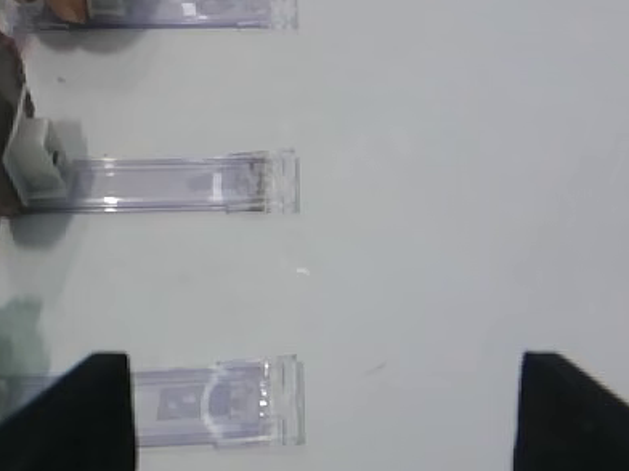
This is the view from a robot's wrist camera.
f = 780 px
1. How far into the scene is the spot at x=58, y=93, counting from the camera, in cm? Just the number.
46.0
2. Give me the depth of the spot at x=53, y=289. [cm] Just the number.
37.8
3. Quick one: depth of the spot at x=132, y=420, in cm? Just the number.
12.1
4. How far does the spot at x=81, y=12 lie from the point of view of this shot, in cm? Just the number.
46.4
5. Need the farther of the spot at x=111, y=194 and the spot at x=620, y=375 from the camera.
spot at x=111, y=194
